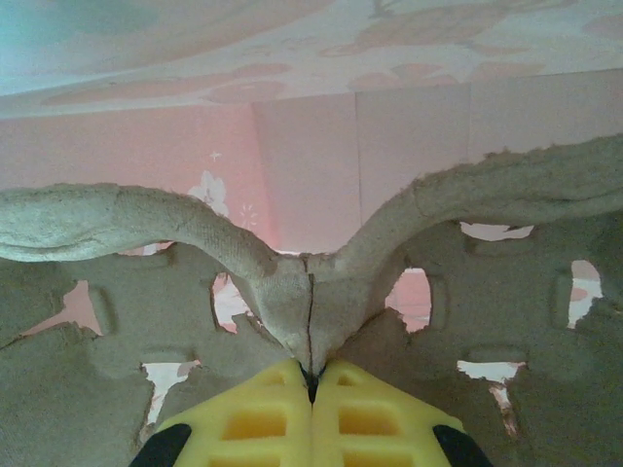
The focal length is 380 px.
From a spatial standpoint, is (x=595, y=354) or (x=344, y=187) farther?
(x=344, y=187)

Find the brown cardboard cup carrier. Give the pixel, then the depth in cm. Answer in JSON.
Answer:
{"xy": [292, 292], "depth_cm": 8.4}

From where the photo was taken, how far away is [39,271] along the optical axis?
0.11 m

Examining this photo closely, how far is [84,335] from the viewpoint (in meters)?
0.12

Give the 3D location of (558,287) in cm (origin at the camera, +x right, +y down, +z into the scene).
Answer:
(6.4, 1.3, 9.9)

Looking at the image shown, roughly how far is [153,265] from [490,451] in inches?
4.18

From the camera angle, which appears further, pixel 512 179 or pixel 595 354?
pixel 595 354

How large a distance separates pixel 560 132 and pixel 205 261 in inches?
7.59

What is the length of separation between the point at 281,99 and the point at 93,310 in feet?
0.56

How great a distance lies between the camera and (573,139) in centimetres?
19.6

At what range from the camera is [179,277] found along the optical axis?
0.356 feet

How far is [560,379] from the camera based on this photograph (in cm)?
10.7

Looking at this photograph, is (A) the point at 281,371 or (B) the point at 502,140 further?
(B) the point at 502,140

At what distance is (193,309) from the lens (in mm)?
113

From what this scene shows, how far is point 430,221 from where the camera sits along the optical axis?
0.08 meters

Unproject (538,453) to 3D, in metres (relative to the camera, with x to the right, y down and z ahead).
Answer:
(0.061, 0.058, 0.102)

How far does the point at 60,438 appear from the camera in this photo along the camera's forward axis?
0.365ft

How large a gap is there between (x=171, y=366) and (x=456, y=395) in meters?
0.09
